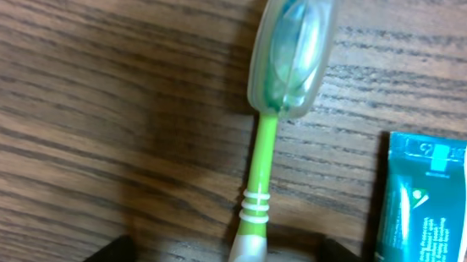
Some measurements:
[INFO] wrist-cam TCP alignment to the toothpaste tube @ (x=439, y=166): 6.6 cm right / 3.1 cm up
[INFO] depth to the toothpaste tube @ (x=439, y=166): 8.4 cm
